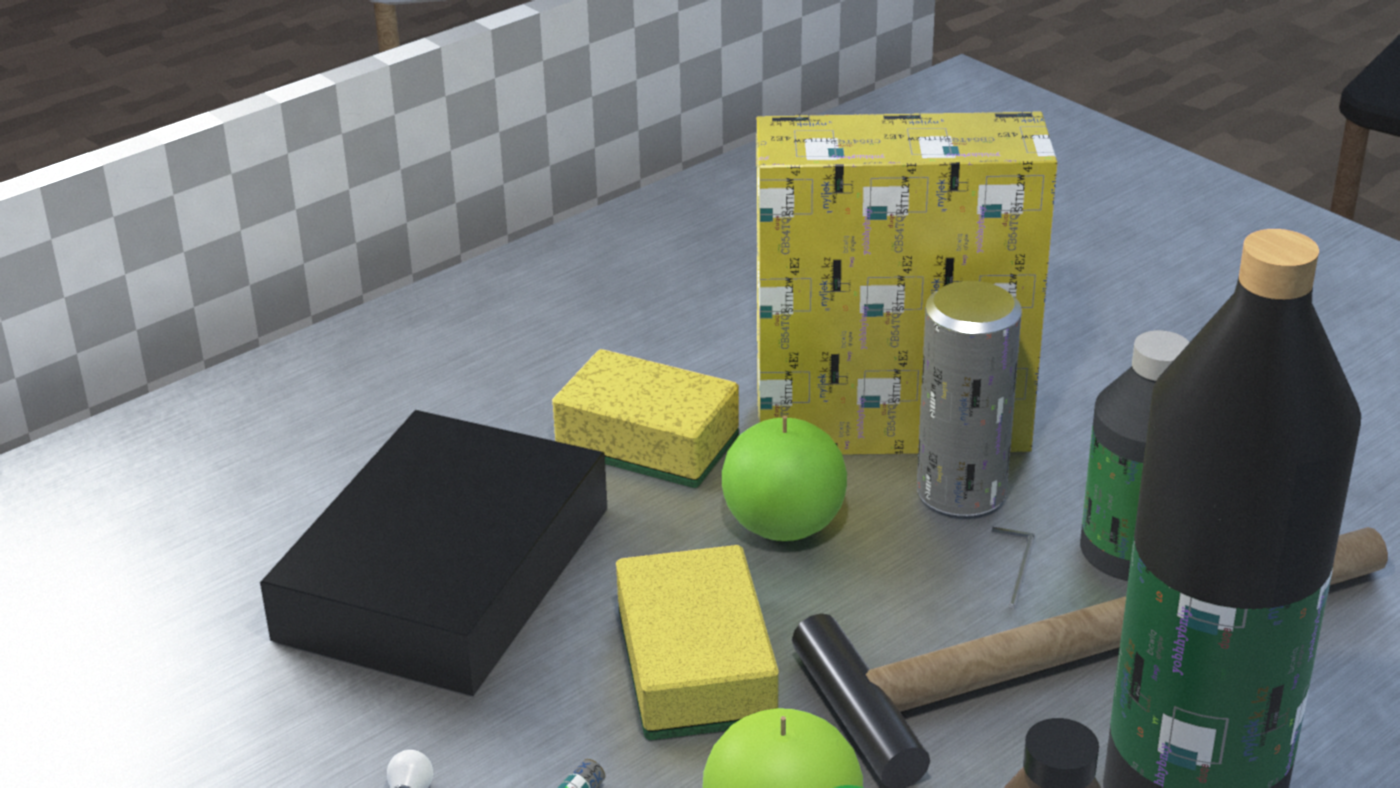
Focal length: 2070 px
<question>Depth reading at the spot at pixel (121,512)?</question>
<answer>122.7 cm</answer>
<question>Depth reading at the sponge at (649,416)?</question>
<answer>123.0 cm</answer>
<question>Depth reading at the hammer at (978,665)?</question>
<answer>107.0 cm</answer>
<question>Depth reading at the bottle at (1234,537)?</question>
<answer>87.8 cm</answer>
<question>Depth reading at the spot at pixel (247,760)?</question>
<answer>105.2 cm</answer>
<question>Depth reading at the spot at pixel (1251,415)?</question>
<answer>85.4 cm</answer>
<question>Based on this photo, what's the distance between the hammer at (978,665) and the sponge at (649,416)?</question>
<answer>26.9 cm</answer>
